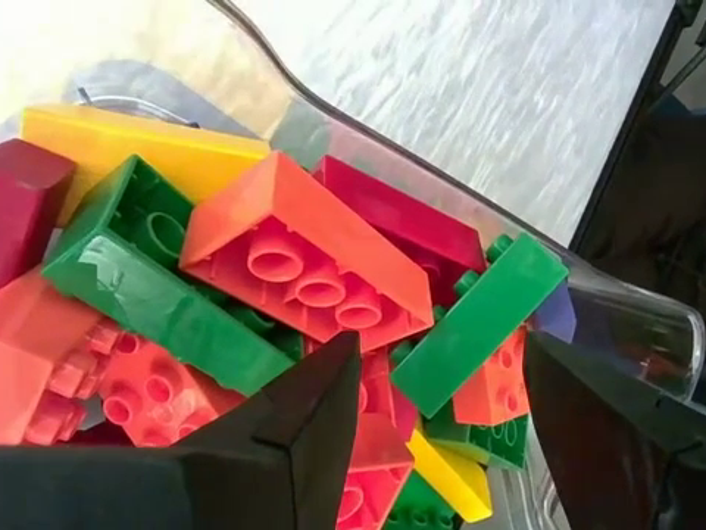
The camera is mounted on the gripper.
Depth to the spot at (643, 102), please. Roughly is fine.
Approximately 30 cm
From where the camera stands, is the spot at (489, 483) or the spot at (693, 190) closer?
The spot at (489, 483)
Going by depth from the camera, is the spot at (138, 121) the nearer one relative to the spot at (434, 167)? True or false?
True
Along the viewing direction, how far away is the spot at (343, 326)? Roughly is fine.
Approximately 14 cm
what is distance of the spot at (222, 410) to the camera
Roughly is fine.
Approximately 14 cm
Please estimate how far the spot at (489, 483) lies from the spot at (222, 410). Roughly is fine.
Approximately 19 cm
